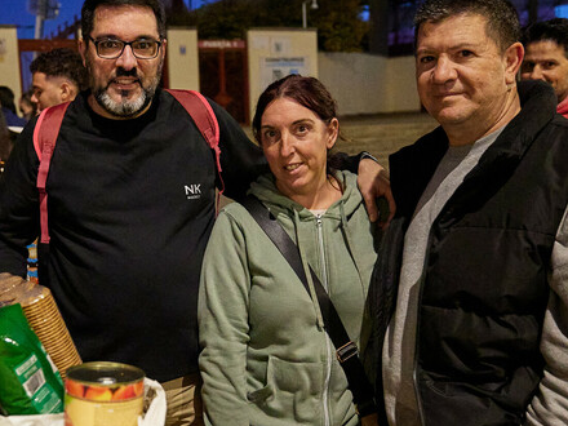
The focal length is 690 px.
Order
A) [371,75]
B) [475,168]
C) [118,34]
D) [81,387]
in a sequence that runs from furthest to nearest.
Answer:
[371,75] > [118,34] > [475,168] > [81,387]

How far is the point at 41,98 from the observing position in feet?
15.8

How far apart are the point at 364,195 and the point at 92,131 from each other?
0.96 meters

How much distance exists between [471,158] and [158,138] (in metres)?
1.04

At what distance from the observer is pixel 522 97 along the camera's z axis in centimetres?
204

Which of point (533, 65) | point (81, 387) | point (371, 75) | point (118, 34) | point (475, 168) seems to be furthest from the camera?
point (371, 75)

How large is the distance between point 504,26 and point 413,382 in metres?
0.98

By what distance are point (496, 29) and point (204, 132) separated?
1.06 meters

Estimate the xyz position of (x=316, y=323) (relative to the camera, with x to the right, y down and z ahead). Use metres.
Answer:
(0.10, 0.35, 2.22)

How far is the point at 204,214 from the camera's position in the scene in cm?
244

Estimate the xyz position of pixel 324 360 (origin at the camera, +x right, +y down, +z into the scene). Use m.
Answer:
(0.13, 0.48, 2.22)

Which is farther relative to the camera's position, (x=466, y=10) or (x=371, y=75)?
(x=371, y=75)

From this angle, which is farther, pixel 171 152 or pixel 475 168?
pixel 171 152

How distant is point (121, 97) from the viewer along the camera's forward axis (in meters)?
2.26

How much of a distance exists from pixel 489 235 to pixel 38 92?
3.91m

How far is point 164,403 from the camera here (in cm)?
159

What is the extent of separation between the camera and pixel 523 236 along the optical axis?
69.6 inches

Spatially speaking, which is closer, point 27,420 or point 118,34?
point 27,420

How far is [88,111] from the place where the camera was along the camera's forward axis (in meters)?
2.38

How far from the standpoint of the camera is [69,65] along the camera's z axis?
472 centimetres

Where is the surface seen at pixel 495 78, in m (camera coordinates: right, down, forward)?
(0.55, -0.35, 1.89)

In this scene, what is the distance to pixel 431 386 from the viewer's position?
73.5 inches

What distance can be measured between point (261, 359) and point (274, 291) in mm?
245
